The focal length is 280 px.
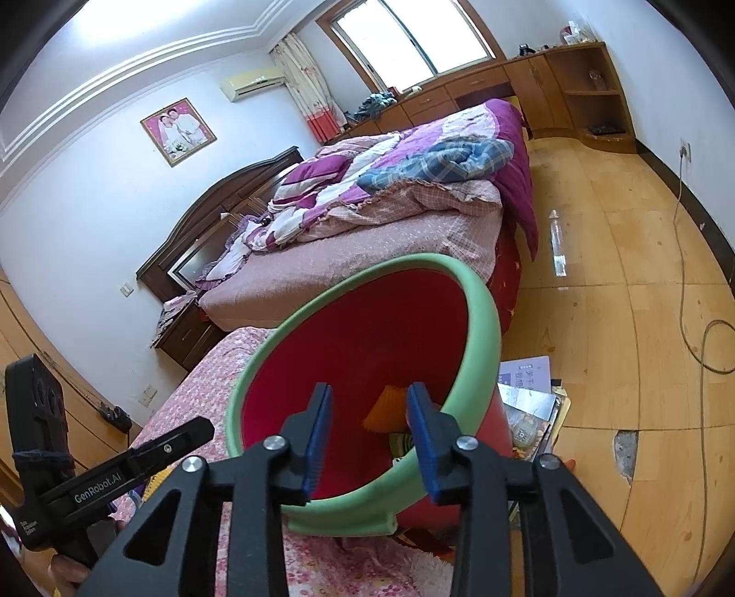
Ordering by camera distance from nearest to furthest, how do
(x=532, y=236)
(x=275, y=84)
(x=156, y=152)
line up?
(x=532, y=236), (x=156, y=152), (x=275, y=84)

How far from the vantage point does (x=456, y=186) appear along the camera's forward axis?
51.6 cm

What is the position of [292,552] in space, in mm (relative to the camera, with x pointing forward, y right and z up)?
(136, -51, -156)

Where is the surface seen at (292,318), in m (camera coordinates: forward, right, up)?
(0.314, -0.086, 0.001)

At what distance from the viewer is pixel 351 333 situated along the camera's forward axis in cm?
33.4

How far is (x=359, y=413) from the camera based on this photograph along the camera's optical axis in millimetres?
370

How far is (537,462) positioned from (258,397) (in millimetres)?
264

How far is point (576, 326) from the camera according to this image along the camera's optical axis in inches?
26.88

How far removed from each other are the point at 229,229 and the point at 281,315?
4.986 ft

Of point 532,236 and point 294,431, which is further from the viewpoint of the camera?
point 532,236

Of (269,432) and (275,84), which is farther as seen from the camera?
(275,84)

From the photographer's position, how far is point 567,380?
601mm

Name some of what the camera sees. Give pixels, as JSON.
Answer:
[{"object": "cable", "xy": [681, 298]}]

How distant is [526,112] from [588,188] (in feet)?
4.296

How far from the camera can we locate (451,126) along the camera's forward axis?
1.196m

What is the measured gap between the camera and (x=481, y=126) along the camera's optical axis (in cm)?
87.9

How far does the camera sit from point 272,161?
2466 mm

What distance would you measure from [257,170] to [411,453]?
115.55 inches
